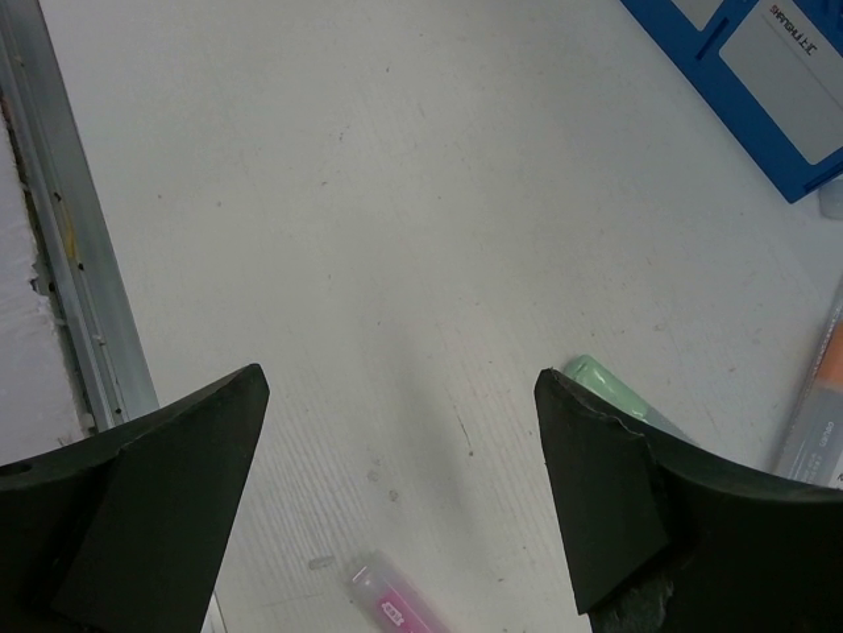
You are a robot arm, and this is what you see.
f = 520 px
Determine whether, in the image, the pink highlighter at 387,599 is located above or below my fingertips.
Below
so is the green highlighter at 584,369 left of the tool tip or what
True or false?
False
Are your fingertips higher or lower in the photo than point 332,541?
Higher
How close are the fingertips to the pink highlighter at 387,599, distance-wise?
16.5 centimetres
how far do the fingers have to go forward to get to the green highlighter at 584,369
7.8 centimetres
